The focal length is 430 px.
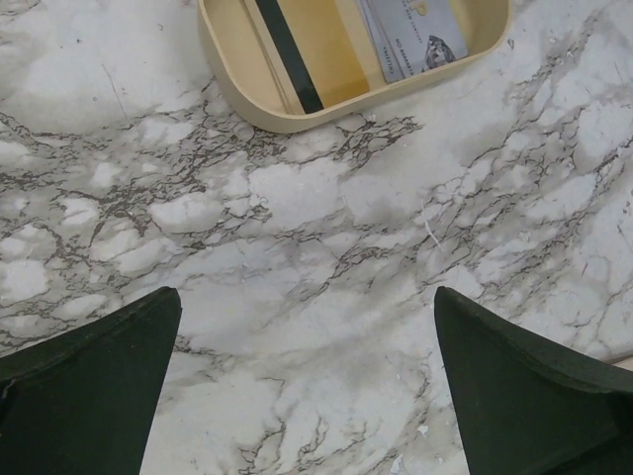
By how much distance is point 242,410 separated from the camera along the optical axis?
0.26 meters

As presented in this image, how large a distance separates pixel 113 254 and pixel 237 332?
0.08m

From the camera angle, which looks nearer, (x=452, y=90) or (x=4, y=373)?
(x=4, y=373)

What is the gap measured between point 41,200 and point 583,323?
386mm

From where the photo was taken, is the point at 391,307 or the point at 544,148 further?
the point at 544,148

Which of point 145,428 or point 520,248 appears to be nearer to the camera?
point 145,428

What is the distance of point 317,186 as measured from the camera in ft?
0.90

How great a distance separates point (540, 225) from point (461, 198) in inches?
2.91

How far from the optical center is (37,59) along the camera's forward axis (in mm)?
229

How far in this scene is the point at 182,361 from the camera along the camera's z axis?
248 mm

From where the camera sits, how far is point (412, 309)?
0.957 feet

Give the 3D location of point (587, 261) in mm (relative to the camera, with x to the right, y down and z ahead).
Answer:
(218, 20, 337)

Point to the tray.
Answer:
(240, 83)

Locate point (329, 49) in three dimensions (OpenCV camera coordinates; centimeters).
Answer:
(0.8, -11.7, 26.8)

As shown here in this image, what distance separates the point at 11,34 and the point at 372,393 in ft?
0.96

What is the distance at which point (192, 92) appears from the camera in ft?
0.83

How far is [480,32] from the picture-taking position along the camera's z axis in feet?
0.94

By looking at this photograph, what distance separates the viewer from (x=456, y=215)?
302 mm
